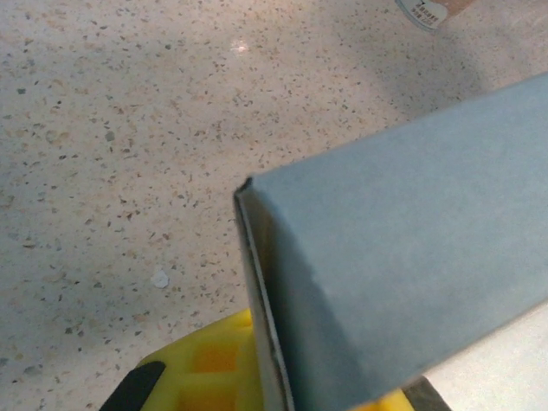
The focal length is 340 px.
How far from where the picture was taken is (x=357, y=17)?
0.268 m

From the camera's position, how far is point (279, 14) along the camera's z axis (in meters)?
0.228

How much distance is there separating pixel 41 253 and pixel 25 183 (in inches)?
1.19

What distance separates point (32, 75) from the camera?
0.489 ft

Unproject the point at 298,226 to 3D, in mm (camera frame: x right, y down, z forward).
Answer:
(5, 4, 65)

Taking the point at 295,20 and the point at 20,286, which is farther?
the point at 295,20

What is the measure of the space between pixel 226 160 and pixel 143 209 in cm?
5.1

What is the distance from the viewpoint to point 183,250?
0.162 meters

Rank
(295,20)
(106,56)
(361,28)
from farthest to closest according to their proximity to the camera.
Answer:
(361,28) → (295,20) → (106,56)

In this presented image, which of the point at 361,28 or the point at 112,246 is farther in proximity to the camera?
the point at 361,28

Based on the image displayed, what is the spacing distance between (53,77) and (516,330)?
259mm

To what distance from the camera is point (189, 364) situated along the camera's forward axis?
6.3cm

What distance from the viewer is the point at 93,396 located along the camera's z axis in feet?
0.435

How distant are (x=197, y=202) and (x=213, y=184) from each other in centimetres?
1.3

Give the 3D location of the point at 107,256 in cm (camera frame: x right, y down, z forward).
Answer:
(-7.3, 2.2, 14.7)

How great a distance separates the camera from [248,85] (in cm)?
20.3

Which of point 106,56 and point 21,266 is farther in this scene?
point 106,56

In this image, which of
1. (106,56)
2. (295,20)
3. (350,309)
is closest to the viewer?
(350,309)

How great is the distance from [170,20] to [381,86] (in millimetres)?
161

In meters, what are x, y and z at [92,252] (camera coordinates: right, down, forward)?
(-0.078, 0.020, 0.144)

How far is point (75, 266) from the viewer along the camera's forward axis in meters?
0.140

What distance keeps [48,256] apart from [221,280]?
7.5cm

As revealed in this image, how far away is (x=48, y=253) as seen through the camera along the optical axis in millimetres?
137
